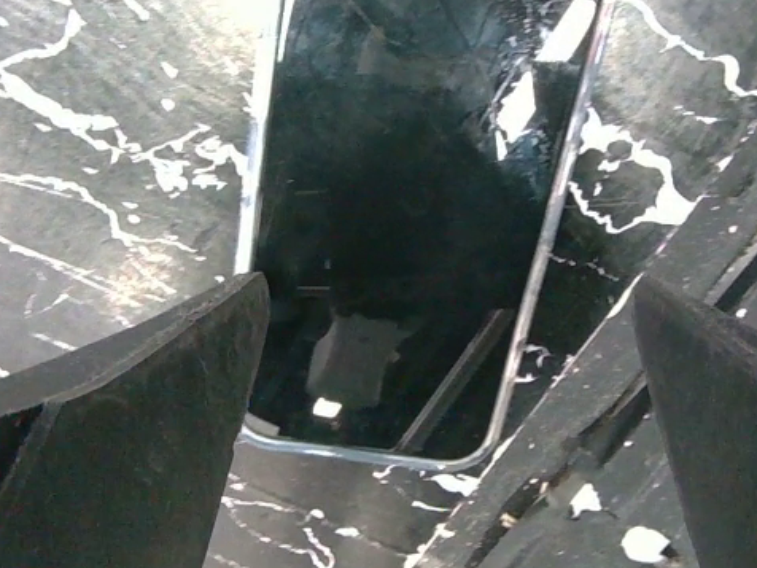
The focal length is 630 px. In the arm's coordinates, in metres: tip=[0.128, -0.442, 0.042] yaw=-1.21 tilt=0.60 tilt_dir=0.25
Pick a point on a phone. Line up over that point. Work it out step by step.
Phone: pixel (431, 51)
Spot straight below the gripper: (445, 268)
Gap right in the picture ≈ -0.004 m
Gap up in the picture ≈ 0.055 m
Picture right, in the arm's axes = (cos(yaw), sin(yaw)) = (cos(-1.21), sin(-1.21)) = (0.353, -0.936)
Picture up, in the arm's axes = (-sin(yaw), cos(yaw)) = (0.936, 0.353)
Move = gap right · picture right + gap up · picture up = -0.004 · (0.353, -0.936) + 0.055 · (0.936, 0.353) = (0.050, 0.023) m
New position = tip + move = (0.128, -0.442) + (0.050, 0.023) = (0.178, -0.419) m
Length of the move = √(0.050² + 0.023²) = 0.055 m
Lined up to begin with (within 0.02 m)? 0.055 ≥ 0.02, so no
